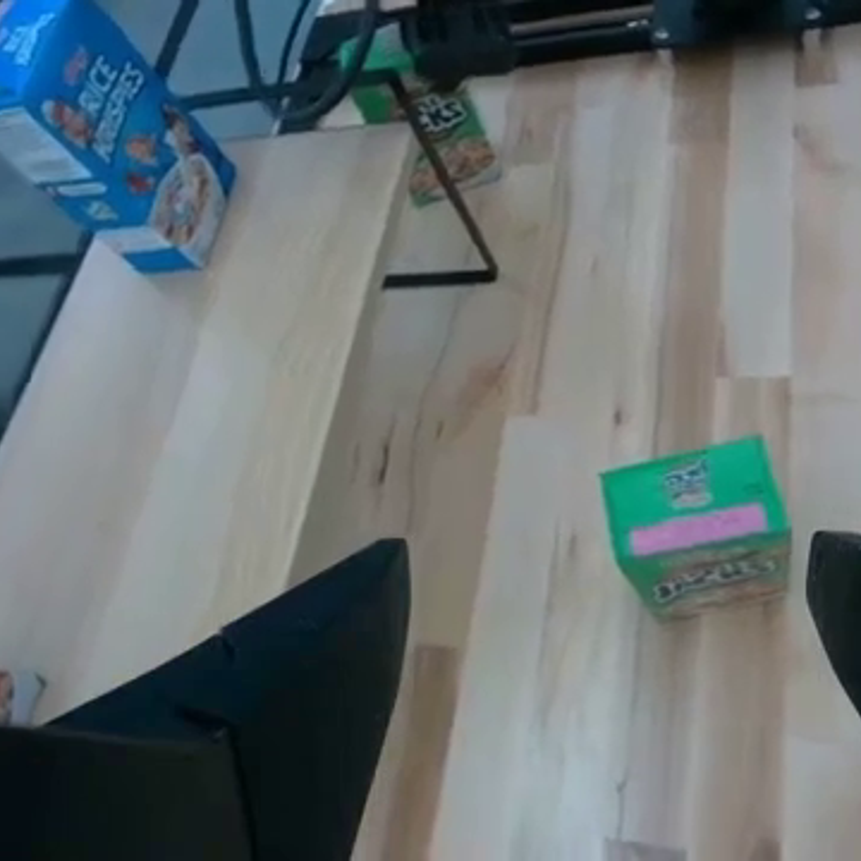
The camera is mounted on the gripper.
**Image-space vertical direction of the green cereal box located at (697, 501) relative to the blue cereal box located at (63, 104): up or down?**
down

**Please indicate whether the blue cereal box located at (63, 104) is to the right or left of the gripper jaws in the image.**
left

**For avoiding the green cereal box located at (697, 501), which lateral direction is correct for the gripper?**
left

